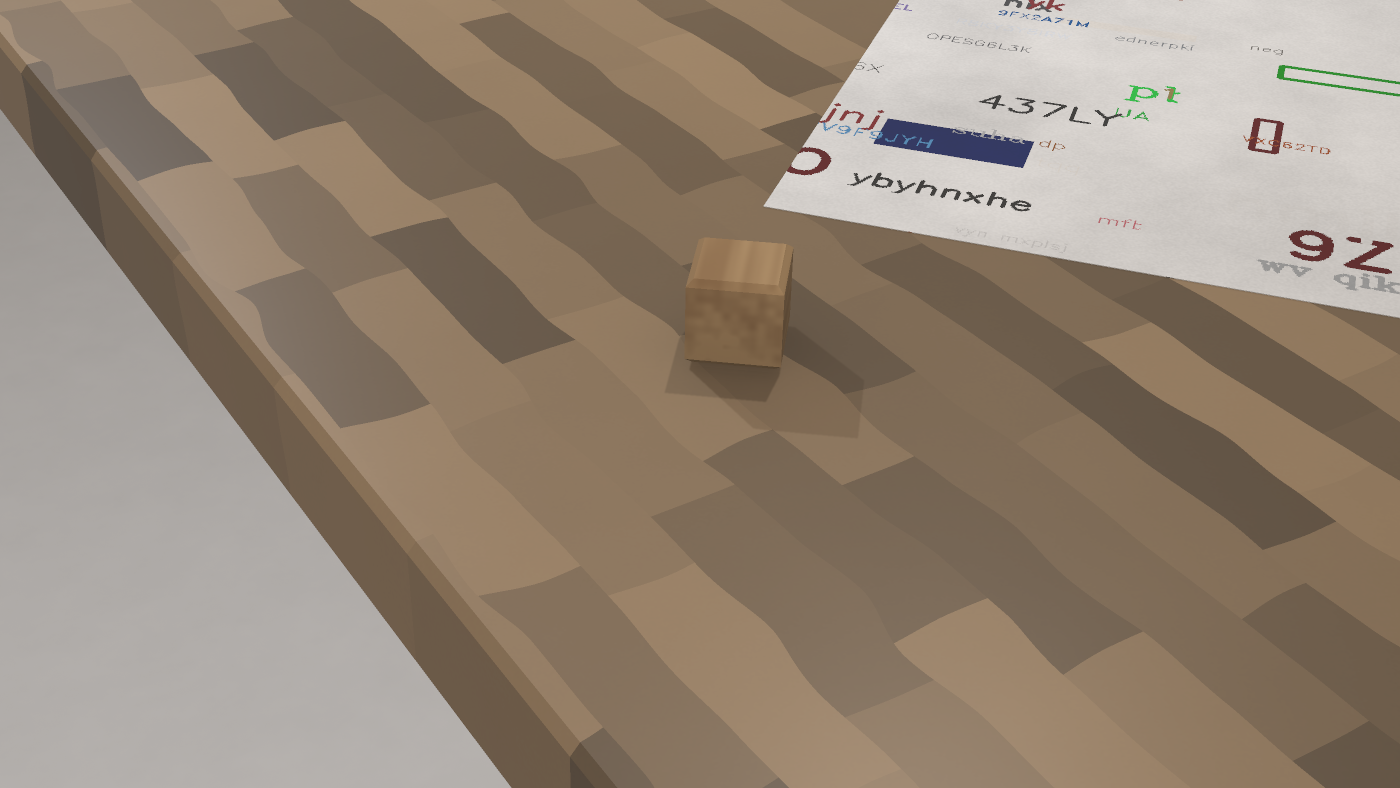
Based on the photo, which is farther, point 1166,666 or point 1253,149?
point 1253,149

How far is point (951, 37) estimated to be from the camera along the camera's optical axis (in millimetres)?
526

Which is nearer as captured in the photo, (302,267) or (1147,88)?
(302,267)

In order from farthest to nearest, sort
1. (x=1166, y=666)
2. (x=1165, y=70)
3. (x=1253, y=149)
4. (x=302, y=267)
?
(x=1165, y=70)
(x=1253, y=149)
(x=302, y=267)
(x=1166, y=666)

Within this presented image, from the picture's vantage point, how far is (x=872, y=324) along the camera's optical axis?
1.304 feet

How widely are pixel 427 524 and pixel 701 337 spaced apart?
7.4 cm

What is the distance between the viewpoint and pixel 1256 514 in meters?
0.344

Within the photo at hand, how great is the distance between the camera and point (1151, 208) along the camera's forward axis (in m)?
0.443

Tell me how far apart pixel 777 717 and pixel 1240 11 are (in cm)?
33.3

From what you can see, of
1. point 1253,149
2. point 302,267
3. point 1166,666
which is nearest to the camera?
point 1166,666

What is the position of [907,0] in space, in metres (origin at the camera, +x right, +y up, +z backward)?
(0.061, 0.117, -0.549)

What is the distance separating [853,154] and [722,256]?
9.6cm

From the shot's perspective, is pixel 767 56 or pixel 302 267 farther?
pixel 767 56

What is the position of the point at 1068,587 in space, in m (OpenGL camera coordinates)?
(0.065, -0.034, -0.326)

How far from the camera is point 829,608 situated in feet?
1.049

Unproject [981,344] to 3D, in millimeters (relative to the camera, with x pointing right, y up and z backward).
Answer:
(60, 10, -391)

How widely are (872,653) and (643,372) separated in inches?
3.70

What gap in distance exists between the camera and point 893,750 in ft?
0.957

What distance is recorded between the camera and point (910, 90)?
1.628 feet

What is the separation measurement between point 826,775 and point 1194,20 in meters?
0.328

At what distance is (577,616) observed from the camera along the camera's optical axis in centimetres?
31.7

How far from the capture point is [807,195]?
0.445 m

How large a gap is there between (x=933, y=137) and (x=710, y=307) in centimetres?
12.4
